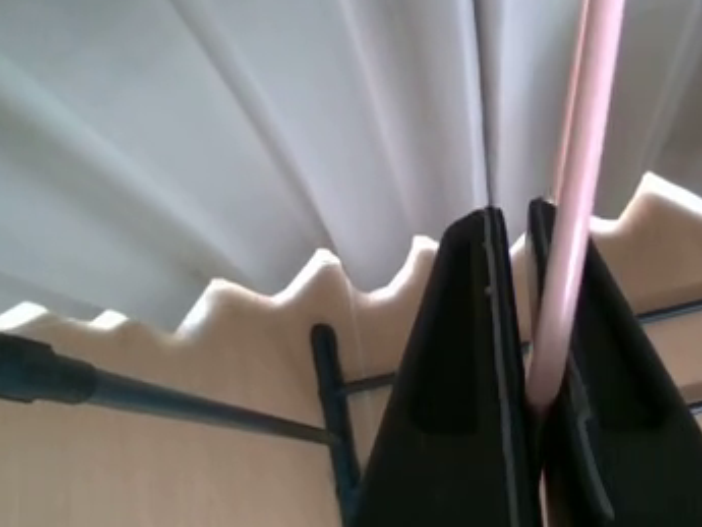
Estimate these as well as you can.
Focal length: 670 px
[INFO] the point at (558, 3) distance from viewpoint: 568 mm.
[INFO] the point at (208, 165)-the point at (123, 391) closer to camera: The point at (123, 391).
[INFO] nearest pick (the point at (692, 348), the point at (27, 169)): The point at (27, 169).
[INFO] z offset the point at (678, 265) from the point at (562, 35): 482 mm.
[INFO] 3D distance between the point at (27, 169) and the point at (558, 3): 562 mm.
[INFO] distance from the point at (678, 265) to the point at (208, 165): 808 mm.
